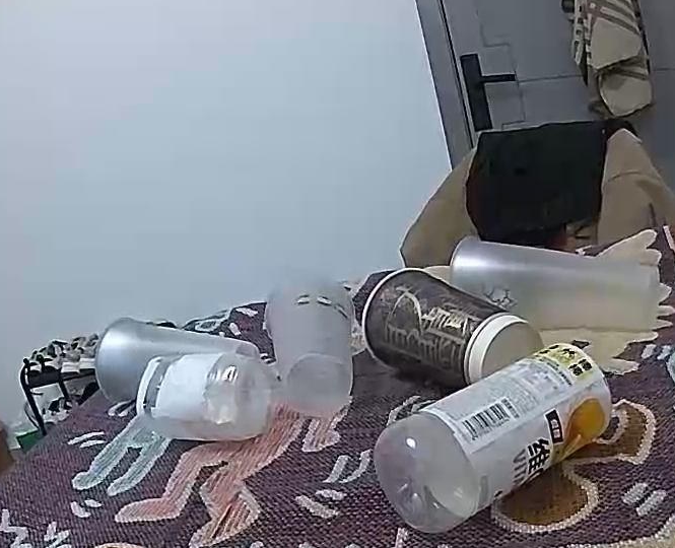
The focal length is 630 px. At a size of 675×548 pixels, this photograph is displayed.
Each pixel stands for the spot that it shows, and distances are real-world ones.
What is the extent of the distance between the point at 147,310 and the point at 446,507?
2.062 m

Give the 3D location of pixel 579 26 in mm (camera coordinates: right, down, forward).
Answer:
(665, -757, 1629)

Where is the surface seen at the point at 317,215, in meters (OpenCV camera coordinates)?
(-0.067, -0.191, 2.023)

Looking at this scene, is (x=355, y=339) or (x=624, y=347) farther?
(x=355, y=339)

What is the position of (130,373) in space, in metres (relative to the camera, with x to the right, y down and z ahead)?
(-0.202, 0.090, 0.579)

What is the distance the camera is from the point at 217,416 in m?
0.456

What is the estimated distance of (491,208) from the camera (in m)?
1.175

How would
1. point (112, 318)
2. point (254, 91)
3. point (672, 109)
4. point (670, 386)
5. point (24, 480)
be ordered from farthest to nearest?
point (112, 318), point (254, 91), point (672, 109), point (24, 480), point (670, 386)

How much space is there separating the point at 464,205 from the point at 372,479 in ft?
3.045

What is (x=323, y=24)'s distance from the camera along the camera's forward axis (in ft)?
6.116

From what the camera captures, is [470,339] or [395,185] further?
[395,185]

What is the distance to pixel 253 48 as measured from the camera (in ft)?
6.295

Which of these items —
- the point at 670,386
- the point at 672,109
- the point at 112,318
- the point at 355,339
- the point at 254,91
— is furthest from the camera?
the point at 112,318

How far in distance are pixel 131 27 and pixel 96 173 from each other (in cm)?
52.8

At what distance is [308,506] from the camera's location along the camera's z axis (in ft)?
1.156

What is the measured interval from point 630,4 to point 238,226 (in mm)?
1410

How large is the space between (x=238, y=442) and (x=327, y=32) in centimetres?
166.0

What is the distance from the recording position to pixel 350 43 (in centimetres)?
186.3

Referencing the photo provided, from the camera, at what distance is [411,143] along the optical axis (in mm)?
1910

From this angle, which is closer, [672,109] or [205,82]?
[672,109]

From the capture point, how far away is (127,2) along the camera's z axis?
1938mm

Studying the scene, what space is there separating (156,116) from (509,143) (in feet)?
4.232

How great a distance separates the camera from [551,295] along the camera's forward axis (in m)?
0.546
